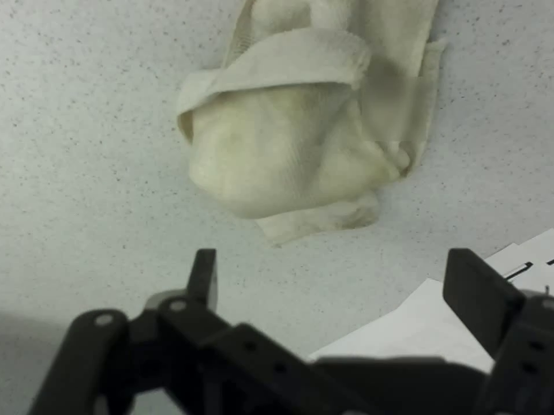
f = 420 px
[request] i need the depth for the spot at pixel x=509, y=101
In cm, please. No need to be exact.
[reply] 28 cm
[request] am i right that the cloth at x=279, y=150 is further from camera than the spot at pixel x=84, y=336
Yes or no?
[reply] yes
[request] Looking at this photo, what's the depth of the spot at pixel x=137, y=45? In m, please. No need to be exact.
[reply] 0.24 m
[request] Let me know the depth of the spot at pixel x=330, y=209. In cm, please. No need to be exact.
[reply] 32 cm
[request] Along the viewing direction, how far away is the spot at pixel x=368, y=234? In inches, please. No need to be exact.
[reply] 14 in
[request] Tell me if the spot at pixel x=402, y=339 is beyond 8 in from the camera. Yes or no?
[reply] yes
